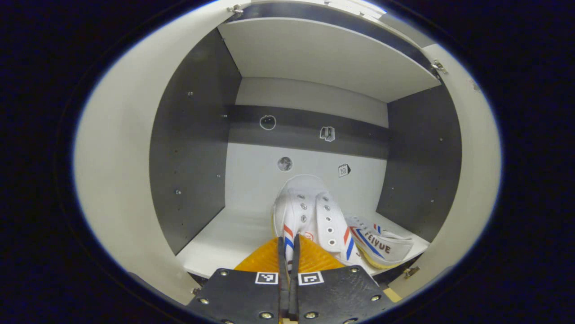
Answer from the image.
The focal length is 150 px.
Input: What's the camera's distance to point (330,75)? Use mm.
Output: 339 mm
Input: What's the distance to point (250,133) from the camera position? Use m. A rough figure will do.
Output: 0.37 m
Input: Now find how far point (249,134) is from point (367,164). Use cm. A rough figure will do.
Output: 39 cm
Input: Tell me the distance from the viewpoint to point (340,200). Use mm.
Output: 434 mm
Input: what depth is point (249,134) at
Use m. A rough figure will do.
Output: 0.37 m
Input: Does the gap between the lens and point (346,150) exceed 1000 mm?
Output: Nope
